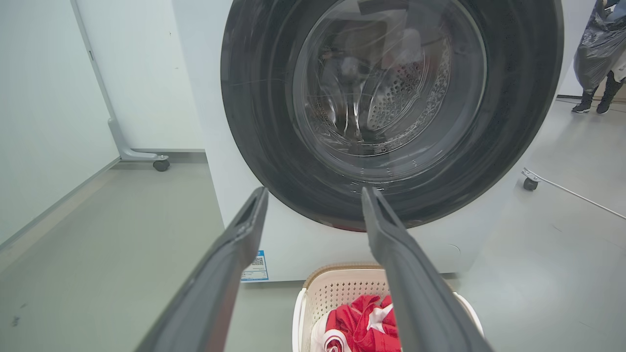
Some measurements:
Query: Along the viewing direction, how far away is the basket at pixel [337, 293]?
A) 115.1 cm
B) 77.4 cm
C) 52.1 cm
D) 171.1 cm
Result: C)
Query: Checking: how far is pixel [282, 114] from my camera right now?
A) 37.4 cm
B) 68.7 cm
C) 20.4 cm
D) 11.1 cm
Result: A)
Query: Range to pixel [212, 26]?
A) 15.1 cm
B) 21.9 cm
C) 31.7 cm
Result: C)
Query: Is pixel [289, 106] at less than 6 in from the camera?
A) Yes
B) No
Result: B)
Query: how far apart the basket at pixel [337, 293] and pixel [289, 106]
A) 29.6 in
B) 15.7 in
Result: B)
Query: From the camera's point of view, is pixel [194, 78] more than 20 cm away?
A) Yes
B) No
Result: A)
